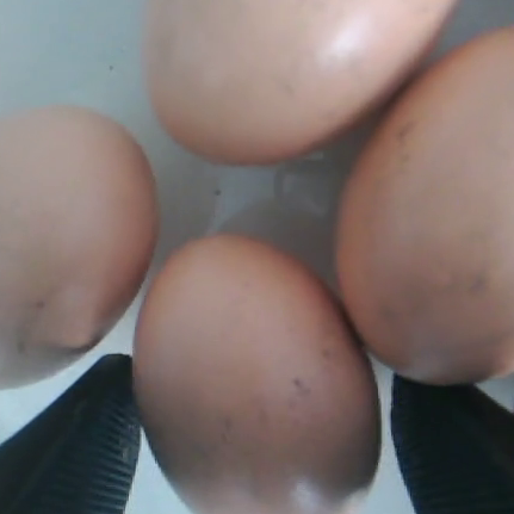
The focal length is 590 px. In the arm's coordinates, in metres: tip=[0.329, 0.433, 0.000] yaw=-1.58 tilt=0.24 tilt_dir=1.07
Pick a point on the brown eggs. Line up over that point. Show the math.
Brown eggs: pixel (259, 396)
Spot straight below the gripper: (264, 395)
Error right in the picture: about 0.004 m
Error up in the picture: about 0.016 m
Picture right, in the arm's axes = (cos(yaw), sin(yaw)) = (cos(-1.58), sin(-1.58)) = (-0.009, -1.000)
Picture up, in the arm's axes = (-sin(yaw), cos(yaw)) = (1.000, -0.009)
Move = error right * picture right + error up * picture up = 0.004 * (-0.009, -1.000) + 0.016 * (1.000, -0.009) = (0.016, -0.004) m
New position = tip + move = (0.329, 0.433) + (0.016, -0.004) = (0.345, 0.429) m
Distance to move = sqrt(0.016^2 + (-0.004)^2) = 0.016 m
Lined up before moving (within 0.02 m)? 0.016 < 0.02, so yes
